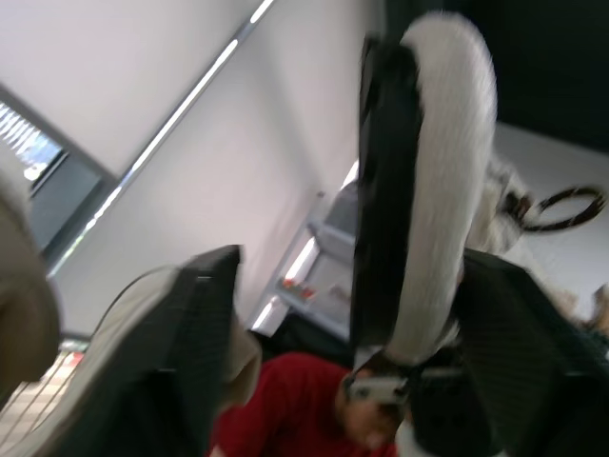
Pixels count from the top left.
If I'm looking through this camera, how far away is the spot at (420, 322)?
Roughly 0.078 m

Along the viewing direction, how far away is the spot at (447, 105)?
Roughly 0.069 m

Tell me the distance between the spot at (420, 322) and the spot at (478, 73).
Roughly 0.050 m

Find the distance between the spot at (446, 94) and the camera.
Roughly 0.069 m

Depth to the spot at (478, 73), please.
Roughly 0.069 m

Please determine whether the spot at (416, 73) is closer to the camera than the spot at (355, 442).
Yes

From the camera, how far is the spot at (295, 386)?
Roughly 0.908 m

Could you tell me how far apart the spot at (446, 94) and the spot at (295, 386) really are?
Roughly 0.935 m

